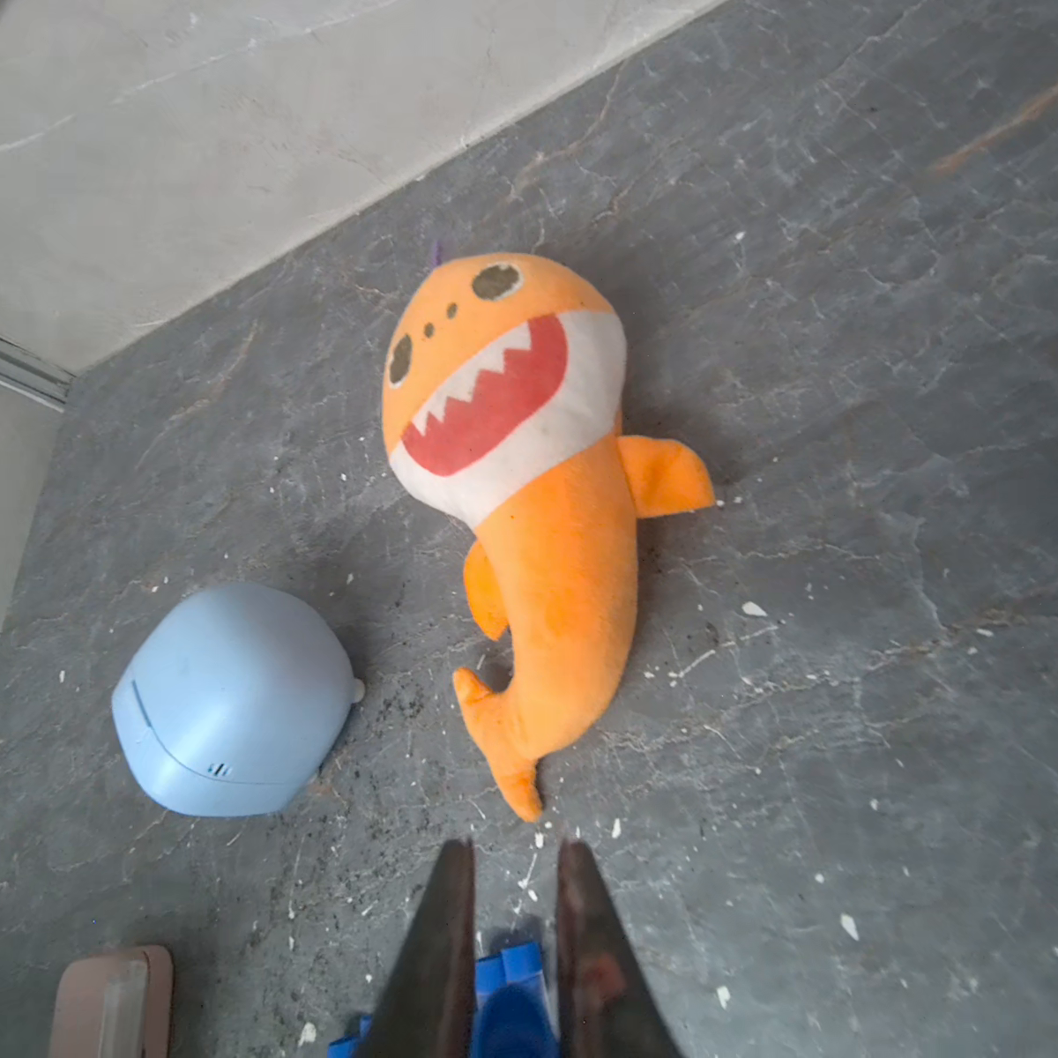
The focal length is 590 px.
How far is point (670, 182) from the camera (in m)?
0.329
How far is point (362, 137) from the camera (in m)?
0.455
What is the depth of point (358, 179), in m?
0.479
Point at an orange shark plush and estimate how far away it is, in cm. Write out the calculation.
Location: (506, 361)
Edge pixels: (488, 256), (613, 693)
Span in the image = √((613 − 488)² + (693 − 256)²) = 455 px
True span ≈ 17.9 cm
Depth = focal length × true span ÷ span in the image = 590 × 17.9 ÷ 455 = 23.2 cm
